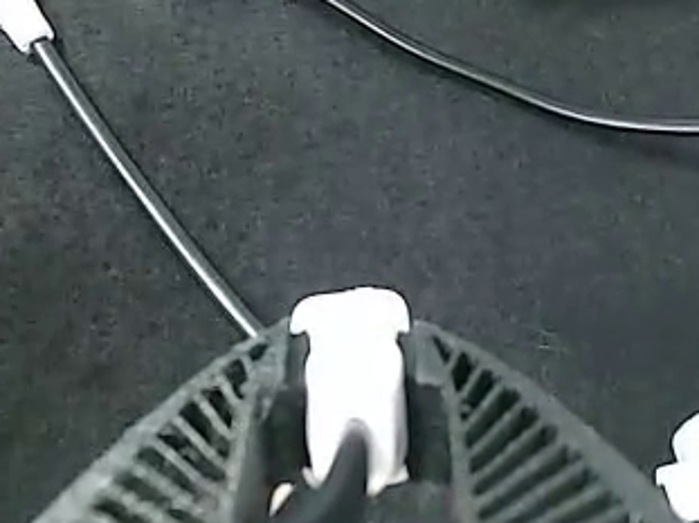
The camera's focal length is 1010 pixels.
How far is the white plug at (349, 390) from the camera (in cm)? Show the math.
Actual span ≈ 1.2 cm
Edges: (306, 390), (403, 390)
Span in pixels = 403 − 306 = 97 px
Distance = focal length × actual span / span in pixels = 1010 × 1.2 / 97 = 12.5 cm
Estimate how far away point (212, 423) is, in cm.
10.9
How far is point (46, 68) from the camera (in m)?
0.262
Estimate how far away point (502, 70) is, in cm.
26.2
